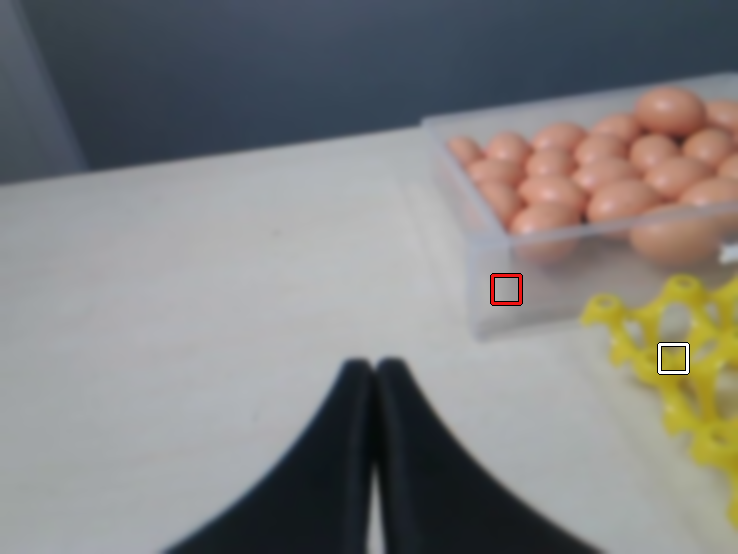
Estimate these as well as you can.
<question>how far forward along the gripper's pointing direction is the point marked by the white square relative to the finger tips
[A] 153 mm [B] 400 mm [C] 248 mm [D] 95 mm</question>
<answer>A</answer>
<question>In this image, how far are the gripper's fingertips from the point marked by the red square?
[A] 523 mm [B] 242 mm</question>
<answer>B</answer>
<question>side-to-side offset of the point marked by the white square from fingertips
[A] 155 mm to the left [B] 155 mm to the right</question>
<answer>B</answer>
